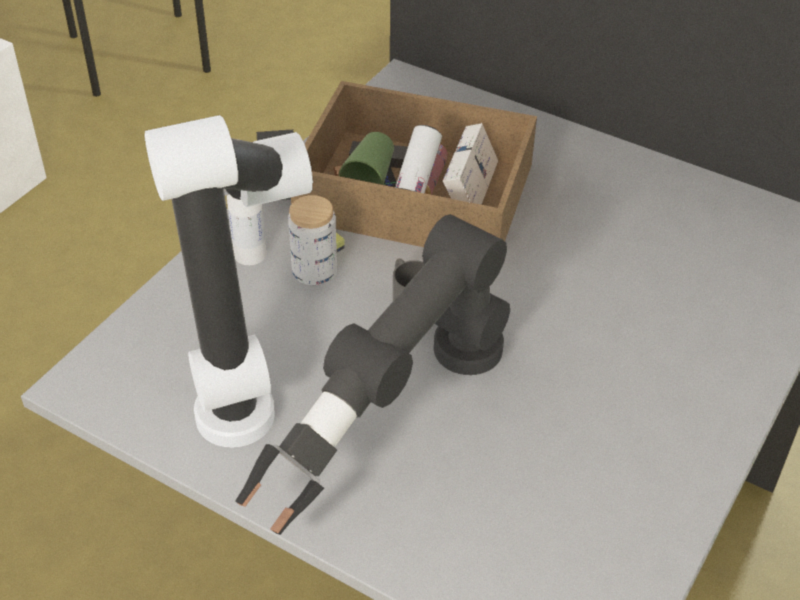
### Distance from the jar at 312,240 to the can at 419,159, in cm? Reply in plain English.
A straight line from the can at 419,159 to the jar at 312,240 would be 27 cm long.

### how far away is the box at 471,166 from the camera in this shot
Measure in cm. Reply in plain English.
The camera is separated from the box at 471,166 by 226 cm.

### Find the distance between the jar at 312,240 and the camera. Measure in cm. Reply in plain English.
The estimated depth of the jar at 312,240 from the camera is 206 cm.

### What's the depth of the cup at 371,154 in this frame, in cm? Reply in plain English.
The cup at 371,154 sits 222 cm from the camera.

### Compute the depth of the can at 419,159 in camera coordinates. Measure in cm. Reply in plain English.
The can at 419,159 sits 217 cm from the camera.

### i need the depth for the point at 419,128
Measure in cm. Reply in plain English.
From the viewpoint of this photo, the point at 419,128 is 219 cm away.

